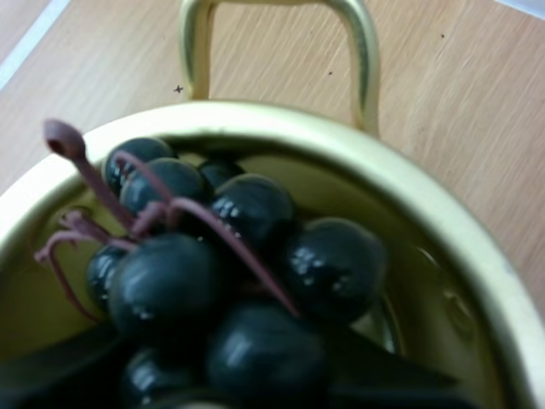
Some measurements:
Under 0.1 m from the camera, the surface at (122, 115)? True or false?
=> false
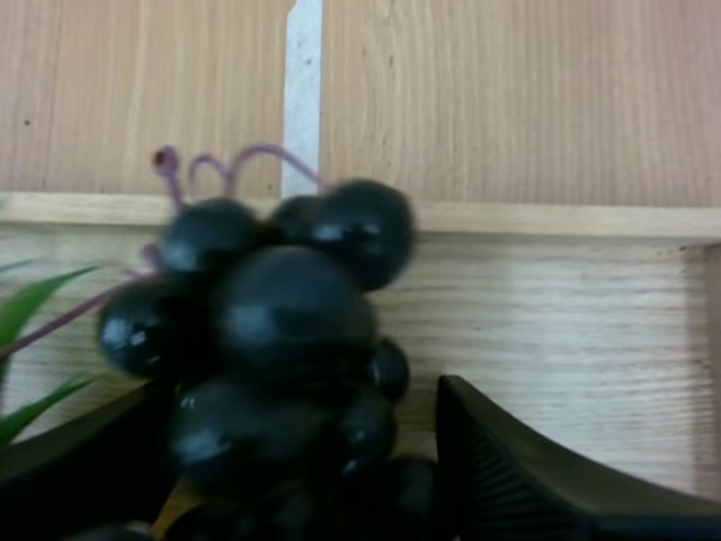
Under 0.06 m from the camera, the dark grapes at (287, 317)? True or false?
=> false
